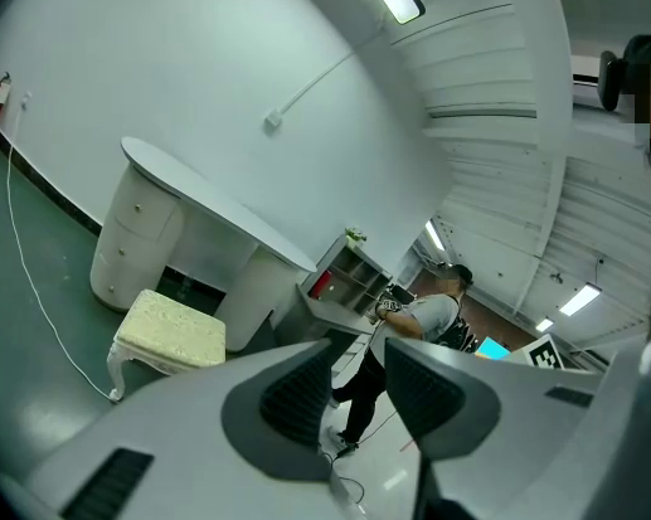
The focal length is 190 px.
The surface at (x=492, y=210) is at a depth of 1770 mm.
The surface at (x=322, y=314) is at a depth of 1523 mm.
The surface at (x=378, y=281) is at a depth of 1959 mm.
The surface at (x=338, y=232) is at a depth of 1621 mm.
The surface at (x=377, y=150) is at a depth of 1396 mm.
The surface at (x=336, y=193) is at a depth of 1452 mm.
